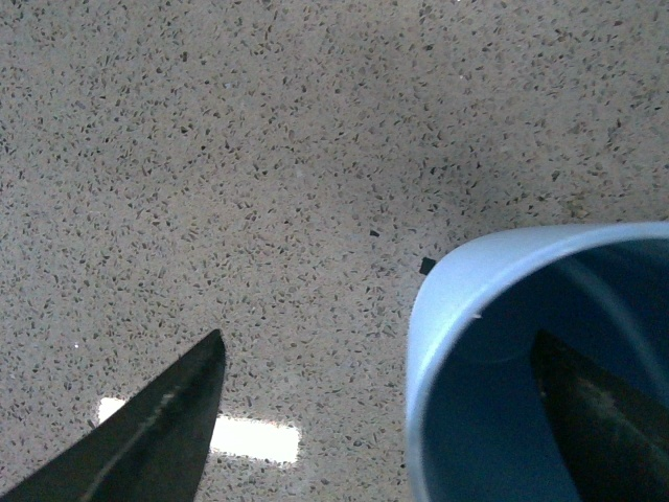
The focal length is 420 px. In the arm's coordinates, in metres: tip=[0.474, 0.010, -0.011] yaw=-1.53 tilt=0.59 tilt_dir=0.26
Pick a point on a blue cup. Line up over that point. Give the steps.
Blue cup: pixel (439, 346)
Where the gripper would land: (377, 317)
Offset right in the image ~ 0.012 m
Offset up in the image ~ 0.006 m, ignoring height (the point only appears below the landing spot because of the viewpoint)
Image right, in the arm's axes = (cos(yaw), sin(yaw)) = (cos(-1.53), sin(-1.53)) = (0.041, -0.999)
Image up, in the arm's axes = (-sin(yaw), cos(yaw)) = (0.999, 0.041)
Move = offset right * image right + offset up * image up = 0.012 * (0.041, -0.999) + 0.006 * (0.999, 0.041) = (0.006, -0.012) m
Goal = tip + move = (0.474, 0.010) + (0.006, -0.012) = (0.480, -0.002) m
Distance to move = sqrt(0.006**2 + (-0.012)**2) = 0.013 m
Lined up before moving (within 0.02 m)? 0.013 < 0.02, so yes
